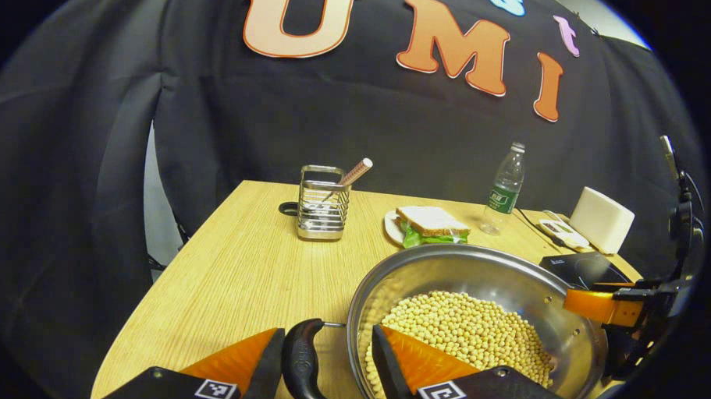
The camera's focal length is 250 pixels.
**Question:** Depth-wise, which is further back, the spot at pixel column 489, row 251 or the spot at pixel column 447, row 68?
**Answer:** The spot at pixel column 447, row 68

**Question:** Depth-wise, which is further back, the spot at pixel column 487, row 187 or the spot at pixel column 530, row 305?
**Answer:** The spot at pixel column 487, row 187

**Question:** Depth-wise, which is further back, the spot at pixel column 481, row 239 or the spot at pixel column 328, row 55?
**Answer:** The spot at pixel column 328, row 55

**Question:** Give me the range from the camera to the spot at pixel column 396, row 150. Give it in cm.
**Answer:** 66.7 cm

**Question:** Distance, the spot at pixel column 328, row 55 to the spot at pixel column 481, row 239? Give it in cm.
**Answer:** 61.4 cm

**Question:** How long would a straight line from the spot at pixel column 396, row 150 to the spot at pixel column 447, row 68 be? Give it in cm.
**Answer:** 31.0 cm

